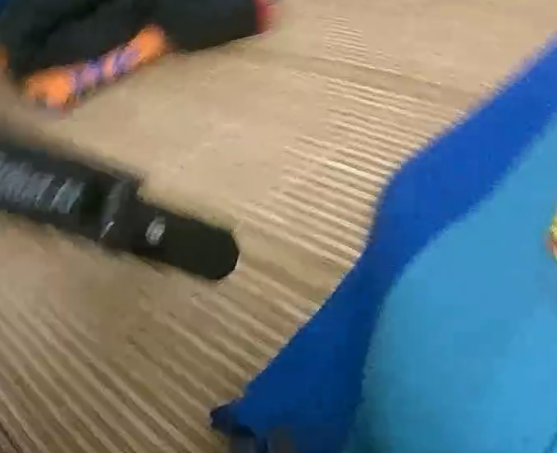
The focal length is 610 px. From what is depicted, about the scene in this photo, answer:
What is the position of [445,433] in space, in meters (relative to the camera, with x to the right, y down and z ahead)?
(0.045, 0.053, 0.151)

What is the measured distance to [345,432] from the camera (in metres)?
0.167

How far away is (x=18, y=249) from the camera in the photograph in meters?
0.310

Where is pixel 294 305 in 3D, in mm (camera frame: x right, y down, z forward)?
(6, 28, 217)

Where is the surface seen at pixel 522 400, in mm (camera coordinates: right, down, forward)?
(68, 45, 153)

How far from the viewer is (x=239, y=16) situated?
44.6cm

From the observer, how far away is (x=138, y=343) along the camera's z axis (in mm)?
221

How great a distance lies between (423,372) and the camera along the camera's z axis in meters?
0.168

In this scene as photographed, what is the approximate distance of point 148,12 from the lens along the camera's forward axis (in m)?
0.448

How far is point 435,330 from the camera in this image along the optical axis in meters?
0.180

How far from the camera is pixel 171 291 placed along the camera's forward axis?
0.242m

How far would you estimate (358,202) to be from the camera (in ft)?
0.861
